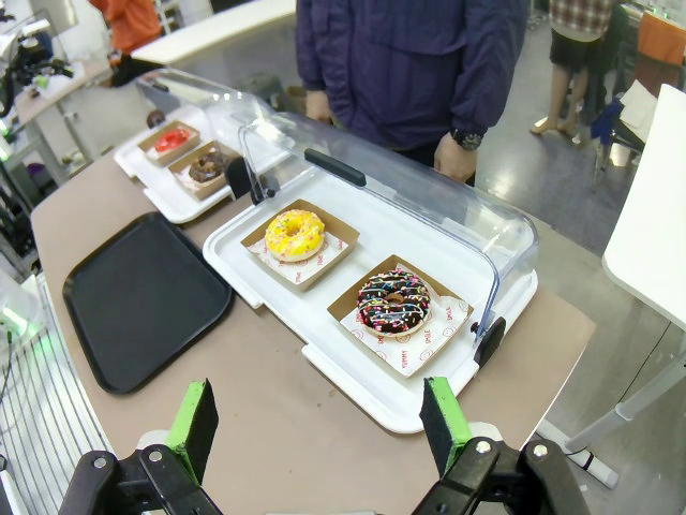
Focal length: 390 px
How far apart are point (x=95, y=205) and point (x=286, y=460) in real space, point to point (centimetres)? About 74.8 cm apart.
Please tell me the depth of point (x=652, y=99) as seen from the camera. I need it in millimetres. I'd estimate 1516 mm.
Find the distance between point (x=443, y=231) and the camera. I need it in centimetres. Maybe 36.4 cm.
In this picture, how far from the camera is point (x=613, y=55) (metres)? That's 1.689 m.
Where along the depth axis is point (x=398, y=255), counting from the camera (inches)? About 22.7 in from the camera.
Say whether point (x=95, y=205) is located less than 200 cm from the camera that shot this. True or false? true
